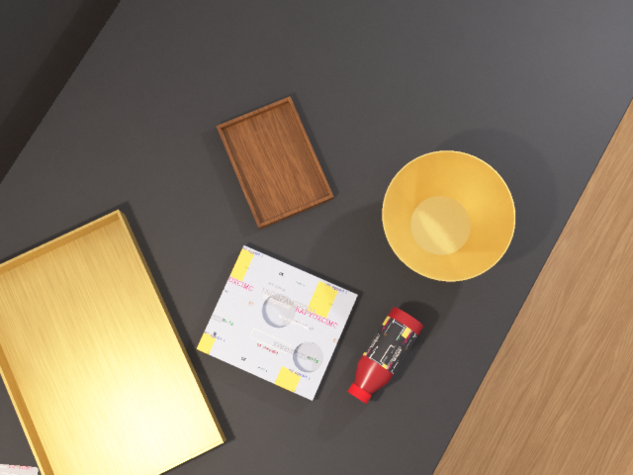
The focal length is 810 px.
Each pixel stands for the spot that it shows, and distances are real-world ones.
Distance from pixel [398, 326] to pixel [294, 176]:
25.8 cm
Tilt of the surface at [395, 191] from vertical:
26°
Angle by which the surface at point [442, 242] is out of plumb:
90°
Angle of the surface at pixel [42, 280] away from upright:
90°
